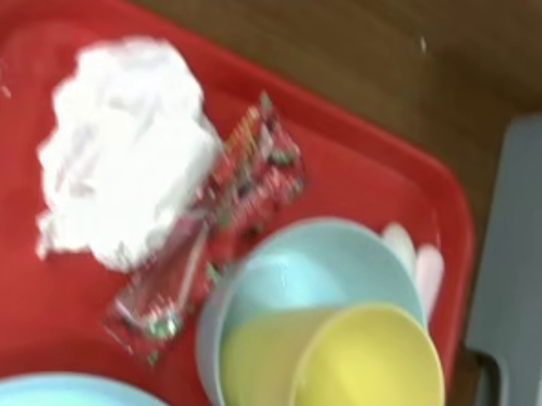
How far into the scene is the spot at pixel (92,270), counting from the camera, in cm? 26.6 cm.
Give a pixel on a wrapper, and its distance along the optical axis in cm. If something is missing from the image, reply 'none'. (226,203), 28.6 cm
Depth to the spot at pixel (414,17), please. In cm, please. 39.4 cm.
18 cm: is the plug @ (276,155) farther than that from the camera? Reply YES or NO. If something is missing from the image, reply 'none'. none
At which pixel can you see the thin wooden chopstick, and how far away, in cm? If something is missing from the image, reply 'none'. none
